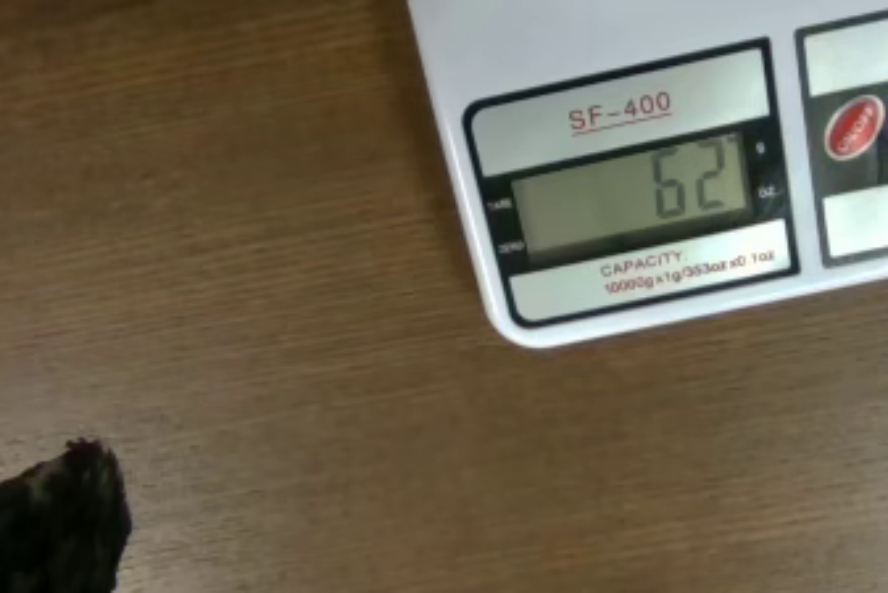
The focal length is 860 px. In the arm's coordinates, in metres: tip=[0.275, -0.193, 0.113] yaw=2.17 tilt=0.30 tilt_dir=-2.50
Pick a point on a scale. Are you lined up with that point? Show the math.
Scale: at (778, 48)
Going straight down, the gripper lands at: (545, 280)
Offset right in the image ~ 0.050 m
Offset up in the image ~ 0.053 m
Image right, in the arm's axes = (cos(yaw), sin(yaw)) = (cos(2.17), sin(2.17)) = (-0.564, 0.826)
Image up, in the arm's axes = (-sin(yaw), cos(yaw)) = (-0.826, -0.564)
Move = offset right * image right + offset up * image up = 0.050 * (-0.564, 0.826) + 0.053 * (-0.826, -0.564) = (-0.072, 0.011) m
Goal = tip + move = (0.275, -0.193) + (-0.072, 0.011) = (0.203, -0.182) m
Length of the move = sqrt((-0.072)**2 + 0.011**2) = 0.073 m
Lined up (within 0.02 m)? 0.073 >= 0.02, so no
